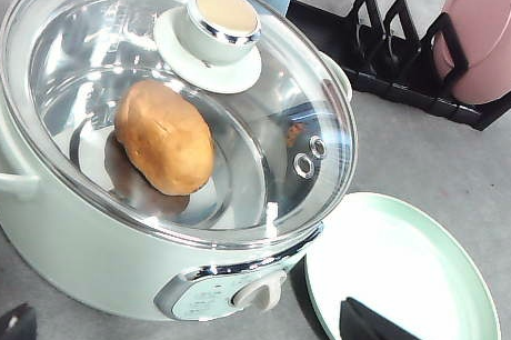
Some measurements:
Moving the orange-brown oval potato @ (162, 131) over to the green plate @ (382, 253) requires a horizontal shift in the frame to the right.
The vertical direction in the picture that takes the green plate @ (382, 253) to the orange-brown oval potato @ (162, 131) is up.
